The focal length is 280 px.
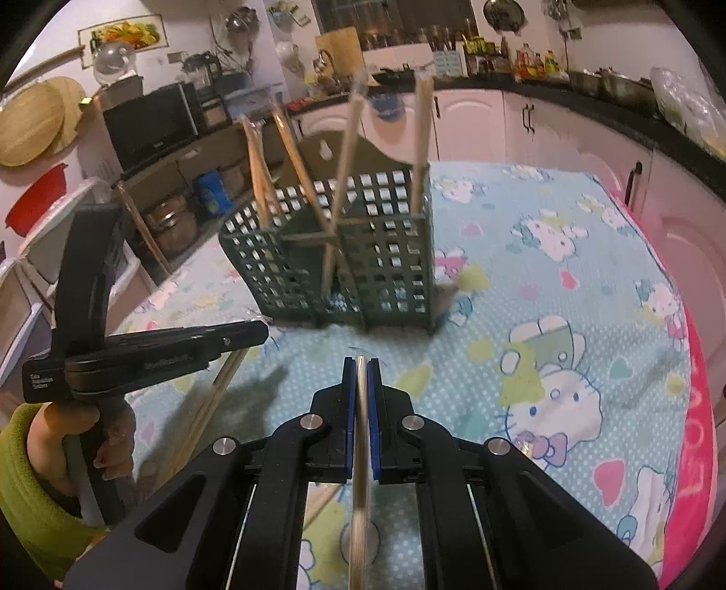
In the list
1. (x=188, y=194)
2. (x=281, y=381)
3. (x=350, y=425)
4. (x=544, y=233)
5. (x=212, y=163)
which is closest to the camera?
(x=350, y=425)

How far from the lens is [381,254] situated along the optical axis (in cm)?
19.7

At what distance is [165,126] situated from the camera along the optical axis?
2.310ft

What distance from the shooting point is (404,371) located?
0.21 meters

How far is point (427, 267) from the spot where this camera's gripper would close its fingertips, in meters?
0.10

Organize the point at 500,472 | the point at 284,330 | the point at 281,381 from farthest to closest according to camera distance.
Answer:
the point at 284,330
the point at 281,381
the point at 500,472

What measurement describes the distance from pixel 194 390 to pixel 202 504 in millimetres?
248

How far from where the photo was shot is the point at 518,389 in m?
0.18

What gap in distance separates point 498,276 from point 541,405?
0.14m

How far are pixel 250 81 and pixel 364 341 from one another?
1.88 meters

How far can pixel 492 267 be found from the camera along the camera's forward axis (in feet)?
0.90

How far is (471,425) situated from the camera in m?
0.17

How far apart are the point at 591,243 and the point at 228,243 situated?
0.42m

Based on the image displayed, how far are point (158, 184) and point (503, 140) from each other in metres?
1.86

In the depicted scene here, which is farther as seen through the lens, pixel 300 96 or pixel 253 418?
pixel 300 96

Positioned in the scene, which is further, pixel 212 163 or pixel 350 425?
pixel 212 163

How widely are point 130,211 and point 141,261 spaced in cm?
24.6

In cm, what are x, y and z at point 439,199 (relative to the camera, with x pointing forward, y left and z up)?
(40.9, -12.4, 15.6)

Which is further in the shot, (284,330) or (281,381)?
(284,330)

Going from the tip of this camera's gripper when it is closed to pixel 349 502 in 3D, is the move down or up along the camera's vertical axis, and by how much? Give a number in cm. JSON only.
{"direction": "down", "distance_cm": 9.7}

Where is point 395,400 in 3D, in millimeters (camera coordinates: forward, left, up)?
(88, -12, -34)

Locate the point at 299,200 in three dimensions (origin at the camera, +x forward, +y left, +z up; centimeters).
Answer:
(26.1, 6.1, 9.7)

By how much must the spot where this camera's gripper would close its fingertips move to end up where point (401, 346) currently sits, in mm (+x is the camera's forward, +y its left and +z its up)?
(103, -34, -4)

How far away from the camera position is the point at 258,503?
43 mm

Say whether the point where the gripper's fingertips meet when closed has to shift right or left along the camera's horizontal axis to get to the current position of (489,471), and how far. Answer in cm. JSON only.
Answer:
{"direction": "right", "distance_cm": 3.1}

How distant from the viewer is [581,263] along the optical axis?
9.72 inches

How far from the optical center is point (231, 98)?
3.348ft
